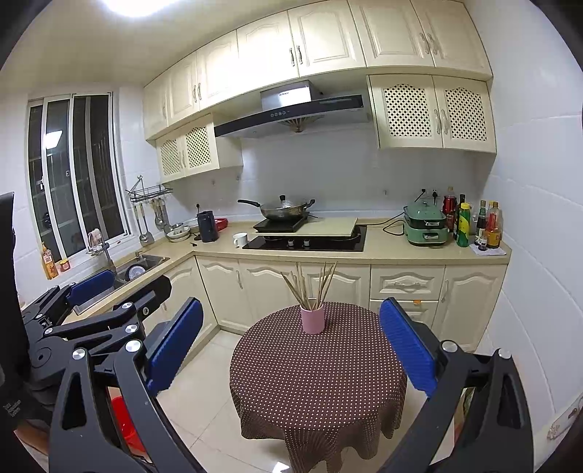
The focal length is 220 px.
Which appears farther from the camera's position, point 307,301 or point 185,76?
point 185,76

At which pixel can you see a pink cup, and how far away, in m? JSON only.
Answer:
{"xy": [312, 320], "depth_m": 0.715}

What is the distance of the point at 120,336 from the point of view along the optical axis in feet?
0.24

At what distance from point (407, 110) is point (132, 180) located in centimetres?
203.9

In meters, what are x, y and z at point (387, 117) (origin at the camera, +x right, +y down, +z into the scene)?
(0.518, -0.643, 1.001)

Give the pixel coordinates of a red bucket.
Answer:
[124, 418]

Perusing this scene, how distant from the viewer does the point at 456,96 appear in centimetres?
78.8

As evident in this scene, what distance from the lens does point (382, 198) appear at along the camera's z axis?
1.46m

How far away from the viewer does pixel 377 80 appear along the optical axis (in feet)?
3.06

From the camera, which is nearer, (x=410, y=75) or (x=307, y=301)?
(x=307, y=301)

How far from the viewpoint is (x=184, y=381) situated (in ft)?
4.01

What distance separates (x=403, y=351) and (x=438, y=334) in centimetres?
136.5

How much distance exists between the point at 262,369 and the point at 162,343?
2.087ft

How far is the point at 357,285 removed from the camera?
1136 mm

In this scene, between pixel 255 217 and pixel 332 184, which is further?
pixel 255 217

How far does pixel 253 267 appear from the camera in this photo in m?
1.35

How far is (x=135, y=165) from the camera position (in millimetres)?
1507

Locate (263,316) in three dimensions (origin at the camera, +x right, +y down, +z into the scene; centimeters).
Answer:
(-19.0, 54.7, 147.9)

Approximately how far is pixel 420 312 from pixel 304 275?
69.4 centimetres

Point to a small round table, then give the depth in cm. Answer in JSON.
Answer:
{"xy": [317, 382], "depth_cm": 53.1}
